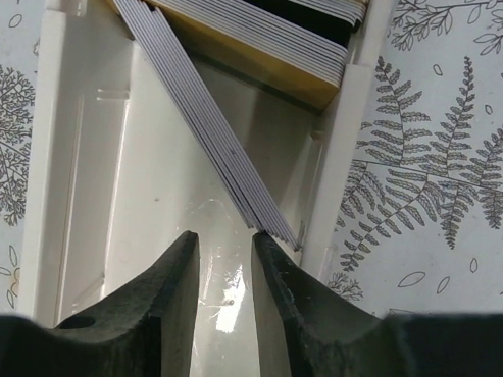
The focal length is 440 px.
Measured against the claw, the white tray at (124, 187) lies left.
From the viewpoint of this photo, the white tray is 0.197 meters away.
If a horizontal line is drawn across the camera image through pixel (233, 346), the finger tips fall above it.
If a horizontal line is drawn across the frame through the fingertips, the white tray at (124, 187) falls above it.
